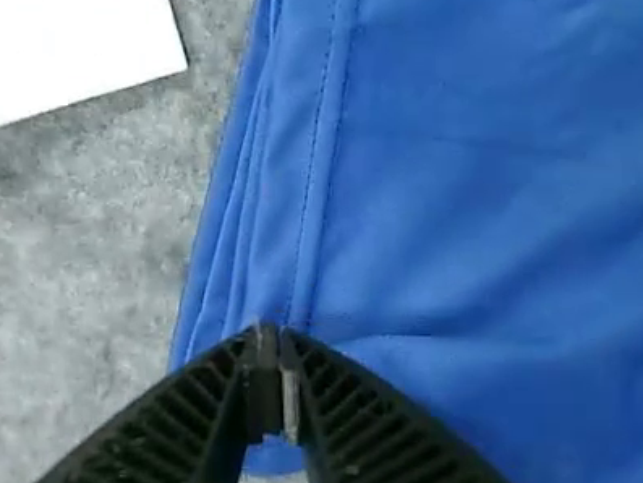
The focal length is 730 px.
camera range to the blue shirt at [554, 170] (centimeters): 17.6
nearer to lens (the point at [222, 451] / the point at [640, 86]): point at [222, 451]
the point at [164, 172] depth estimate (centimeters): 18.5
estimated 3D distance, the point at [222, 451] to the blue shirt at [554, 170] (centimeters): 10.9
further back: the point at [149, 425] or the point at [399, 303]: point at [399, 303]
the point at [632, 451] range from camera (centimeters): 18.8
